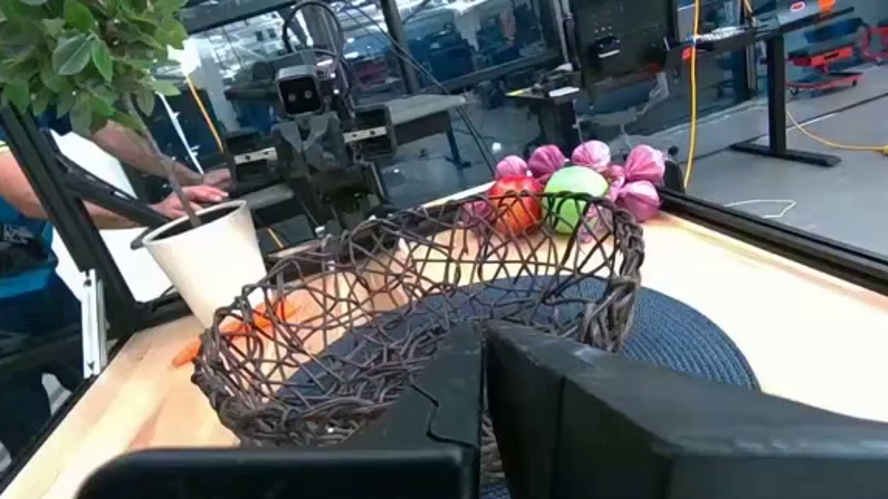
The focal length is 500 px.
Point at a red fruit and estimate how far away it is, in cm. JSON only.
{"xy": [516, 209], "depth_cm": 62.7}
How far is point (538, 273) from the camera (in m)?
0.54
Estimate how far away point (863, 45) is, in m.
4.32
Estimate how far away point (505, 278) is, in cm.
53.9
